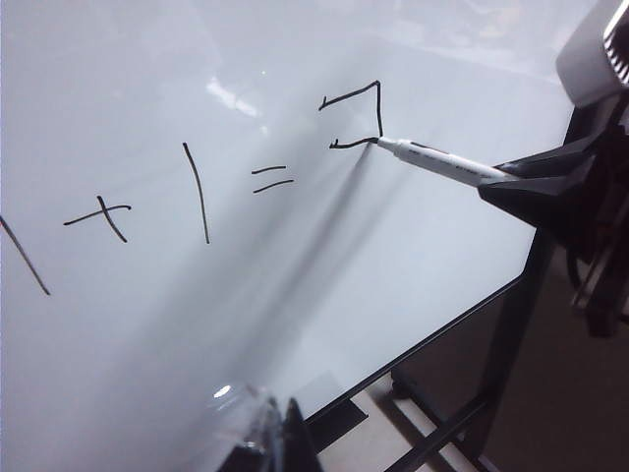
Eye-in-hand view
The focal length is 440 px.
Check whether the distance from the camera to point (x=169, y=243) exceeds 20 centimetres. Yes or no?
Yes.
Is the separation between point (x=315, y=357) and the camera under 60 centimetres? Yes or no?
Yes.
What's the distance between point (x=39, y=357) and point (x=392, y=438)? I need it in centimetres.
That's roughly 108.0 centimetres.
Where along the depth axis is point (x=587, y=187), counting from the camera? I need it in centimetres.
Somewhere near 21.7 centimetres.
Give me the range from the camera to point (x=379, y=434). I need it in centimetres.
Depth: 118.9 centimetres.
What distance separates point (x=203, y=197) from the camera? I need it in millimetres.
It's roughly 274 millimetres from the lens.
